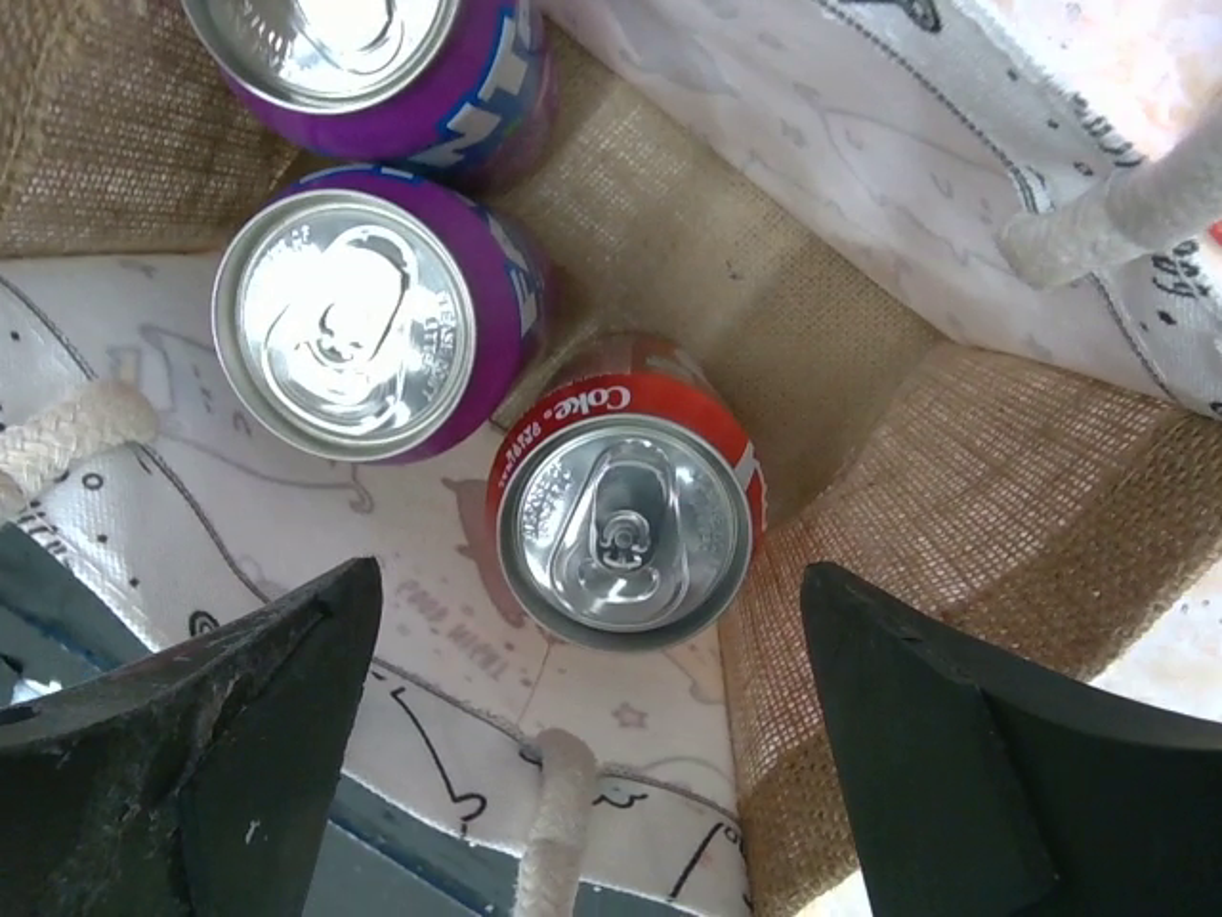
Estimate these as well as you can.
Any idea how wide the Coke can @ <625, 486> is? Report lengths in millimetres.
60 mm.

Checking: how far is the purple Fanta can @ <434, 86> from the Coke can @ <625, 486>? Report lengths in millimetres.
85 mm.

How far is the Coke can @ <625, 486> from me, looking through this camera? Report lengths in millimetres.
153 mm.

